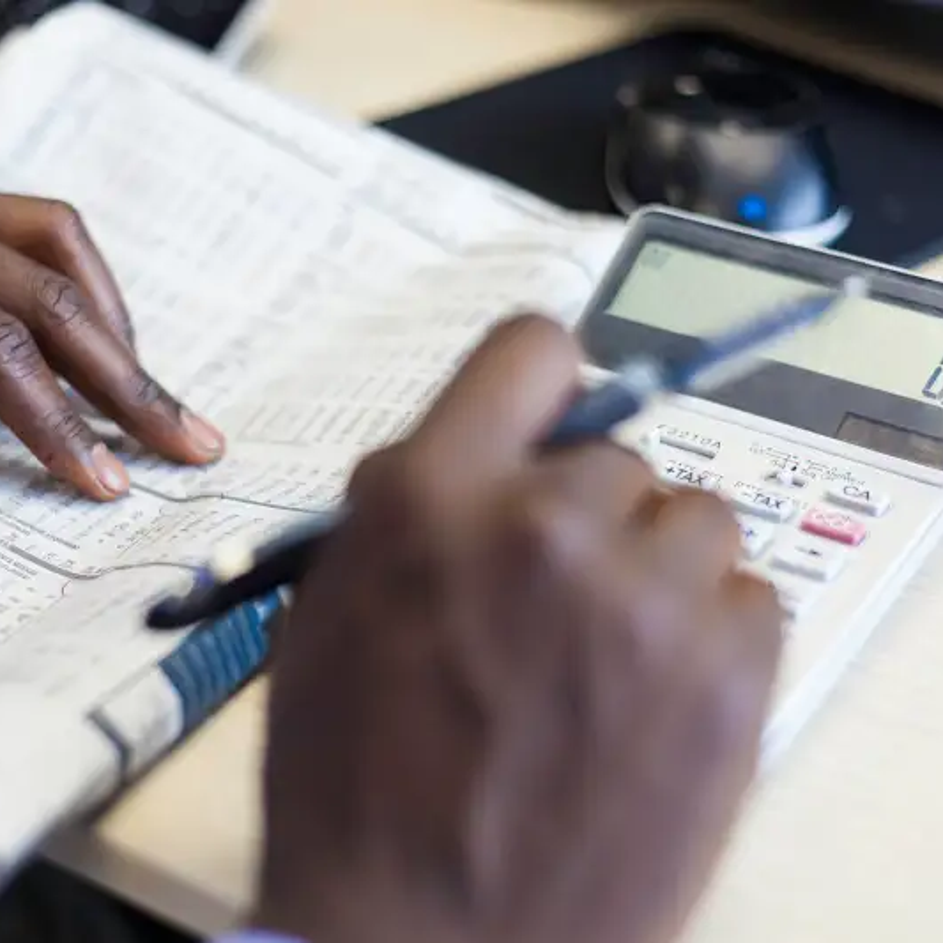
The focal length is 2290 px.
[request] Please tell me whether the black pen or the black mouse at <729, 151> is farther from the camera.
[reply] The black mouse.
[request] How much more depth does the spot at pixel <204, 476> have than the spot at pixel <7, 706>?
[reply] ~0.099 m.
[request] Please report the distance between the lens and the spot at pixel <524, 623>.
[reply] ~0.401 m.
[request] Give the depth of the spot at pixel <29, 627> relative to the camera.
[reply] ~0.489 m.
